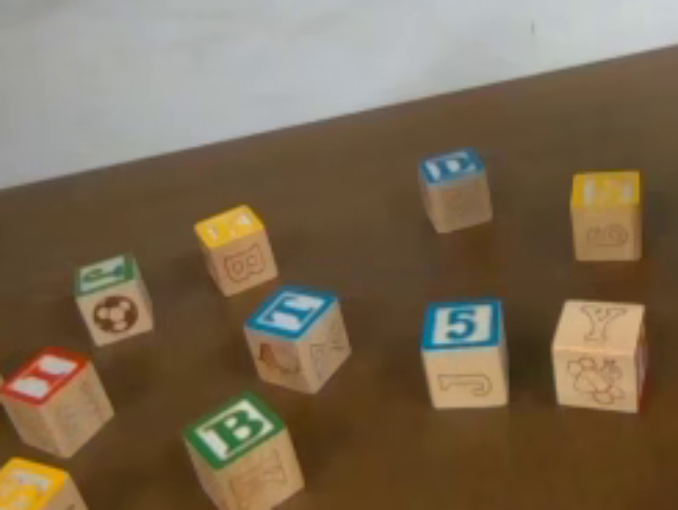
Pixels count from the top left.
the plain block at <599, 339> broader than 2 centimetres Yep.
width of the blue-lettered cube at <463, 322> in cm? 3 centimetres.
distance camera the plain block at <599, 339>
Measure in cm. 33 centimetres.
